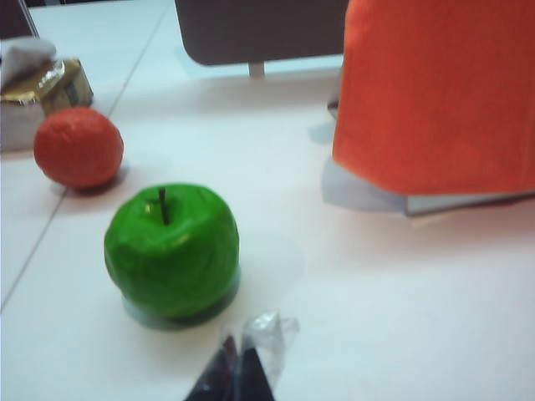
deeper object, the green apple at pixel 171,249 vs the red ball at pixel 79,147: red ball
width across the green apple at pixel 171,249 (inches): 3.1
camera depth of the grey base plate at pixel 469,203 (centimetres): 31.2
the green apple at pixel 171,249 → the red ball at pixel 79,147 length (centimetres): 18.0
